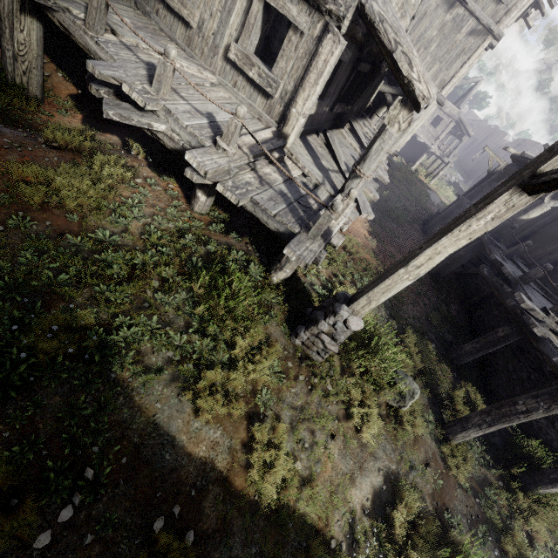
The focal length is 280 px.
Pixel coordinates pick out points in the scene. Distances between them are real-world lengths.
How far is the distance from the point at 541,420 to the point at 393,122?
372 inches

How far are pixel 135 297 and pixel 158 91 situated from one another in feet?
12.0

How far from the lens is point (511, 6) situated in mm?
11727

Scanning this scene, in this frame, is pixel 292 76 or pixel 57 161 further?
pixel 292 76

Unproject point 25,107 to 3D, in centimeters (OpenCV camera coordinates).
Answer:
(-552, -373, 608)

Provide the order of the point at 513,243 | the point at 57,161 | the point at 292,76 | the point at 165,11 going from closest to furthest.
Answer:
the point at 57,161 → the point at 292,76 → the point at 165,11 → the point at 513,243

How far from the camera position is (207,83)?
614 cm

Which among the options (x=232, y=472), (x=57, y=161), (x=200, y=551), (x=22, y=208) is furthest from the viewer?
(x=57, y=161)

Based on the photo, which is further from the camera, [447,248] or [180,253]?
[180,253]

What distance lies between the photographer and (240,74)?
6.33 meters

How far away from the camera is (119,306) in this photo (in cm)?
370

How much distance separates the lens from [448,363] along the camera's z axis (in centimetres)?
794

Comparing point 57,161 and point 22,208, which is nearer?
point 22,208

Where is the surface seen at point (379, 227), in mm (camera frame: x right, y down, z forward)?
(4399, -2266, 12188)

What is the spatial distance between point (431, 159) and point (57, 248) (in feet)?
150

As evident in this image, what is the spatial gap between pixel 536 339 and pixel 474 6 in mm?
14582

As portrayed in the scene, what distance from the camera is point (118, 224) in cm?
449

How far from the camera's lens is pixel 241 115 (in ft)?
15.3

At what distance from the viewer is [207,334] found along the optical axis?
4.27 m

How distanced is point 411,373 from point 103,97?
27.7ft

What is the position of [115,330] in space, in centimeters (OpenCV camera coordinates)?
(-209, 65, 357)

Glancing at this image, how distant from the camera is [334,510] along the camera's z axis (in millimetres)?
4273

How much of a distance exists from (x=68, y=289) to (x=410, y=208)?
17301mm
